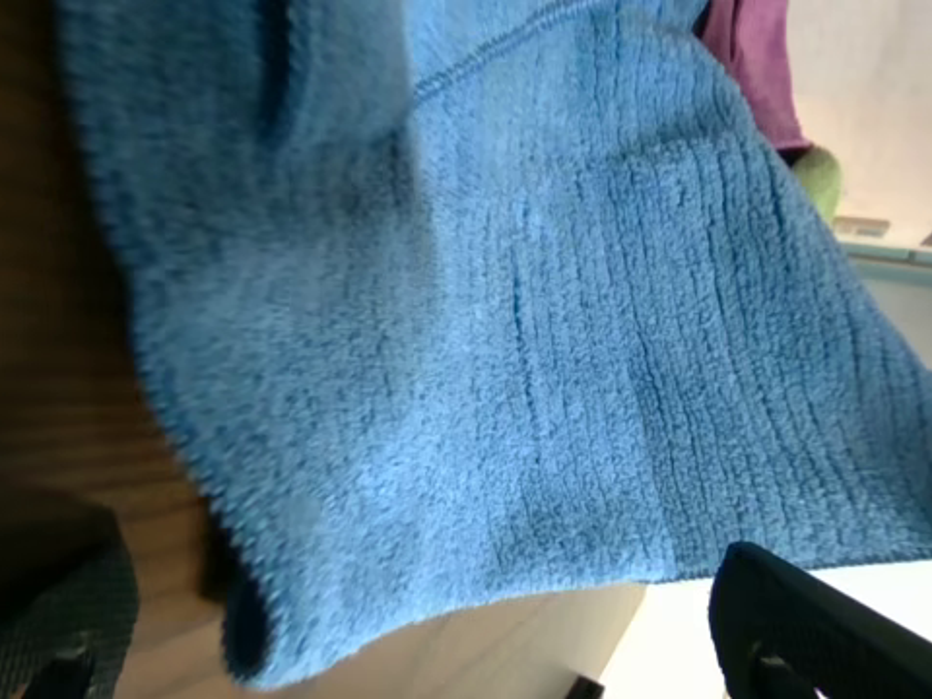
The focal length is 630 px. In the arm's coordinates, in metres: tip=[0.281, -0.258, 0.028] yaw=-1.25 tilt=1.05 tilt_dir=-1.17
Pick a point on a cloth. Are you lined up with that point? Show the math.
Cloth: at (527, 366)
Going straight down, the gripper lands at: (281, 519)
Offset right in the image ≈ 0.102 m
Offset up in the image ≈ -0.008 m (measured in the arm's xy plane; from this camera angle, the point appears above the landing spot)
Image right, in the arm's axes = (cos(yaw), sin(yaw)) = (cos(-1.25), sin(-1.25)) = (0.315, -0.949)
Image up, in the arm's axes = (-sin(yaw), cos(yaw)) = (0.949, 0.315)
Move = offset right · image right + offset up · image up = 0.102 · (0.315, -0.949) + (-0.008) · (0.949, 0.315) = (0.025, -0.099) m
Goal = tip + move = (0.281, -0.258) + (0.025, -0.099) = (0.306, -0.357) m
Distance to move = √(0.025² + (-0.099)²) = 0.102 m
Lined up (within 0.02 m)? 0.102 ≥ 0.02, so no
